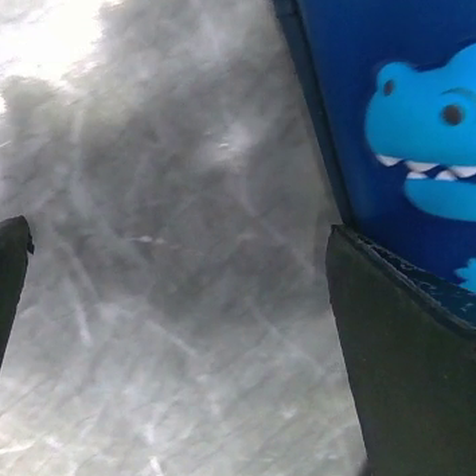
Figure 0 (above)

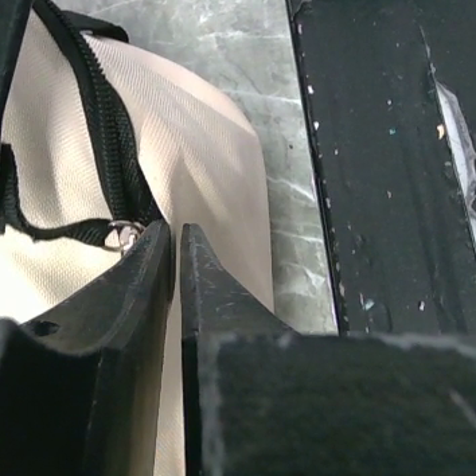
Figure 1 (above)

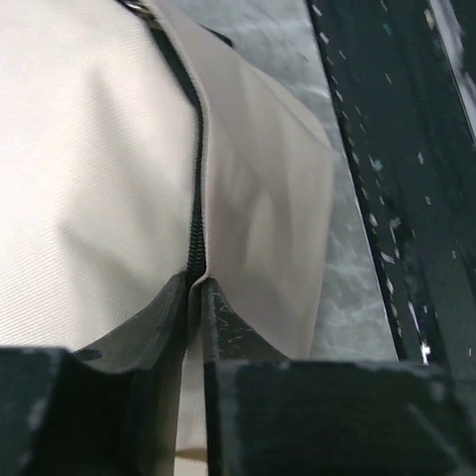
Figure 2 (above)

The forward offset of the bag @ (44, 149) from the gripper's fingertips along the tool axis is 4 centimetres.
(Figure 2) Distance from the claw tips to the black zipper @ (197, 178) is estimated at 4 centimetres.
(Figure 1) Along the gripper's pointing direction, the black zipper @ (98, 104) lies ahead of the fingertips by 3 centimetres.
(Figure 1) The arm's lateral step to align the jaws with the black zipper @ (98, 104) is 2 centimetres left.
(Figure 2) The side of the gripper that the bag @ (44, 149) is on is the left.
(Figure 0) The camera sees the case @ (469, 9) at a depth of 10 centimetres.
